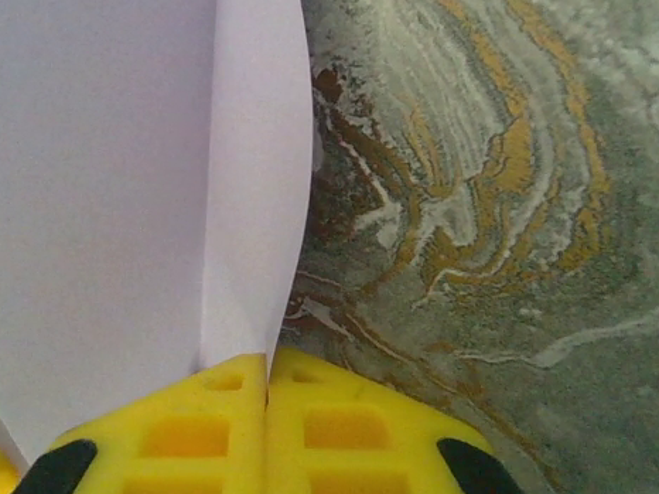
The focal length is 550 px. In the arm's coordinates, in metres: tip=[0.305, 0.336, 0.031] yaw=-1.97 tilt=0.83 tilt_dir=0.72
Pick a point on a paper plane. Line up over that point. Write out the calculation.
Paper plane: pixel (89, 143)
Spot straight below the gripper: (315, 354)
Offset right in the image ≈ -0.034 m
Offset up in the image ≈ 0.040 m
Image right, in the arm's axes = (cos(yaw), sin(yaw)) = (cos(-1.97), sin(-1.97)) = (-0.389, -0.921)
Image up, in the arm's axes = (-sin(yaw), cos(yaw)) = (0.921, -0.389)
Move = offset right × image right + offset up × image up = -0.034 × (-0.389, -0.921) + 0.040 × (0.921, -0.389) = (0.050, 0.016) m
New position = tip + move = (0.305, 0.336) + (0.050, 0.016) = (0.355, 0.352) m
Length of the move = √(0.050² + 0.016²) = 0.052 m
Lined up to begin with (within 0.02 m)? 0.052 ≥ 0.02, so no
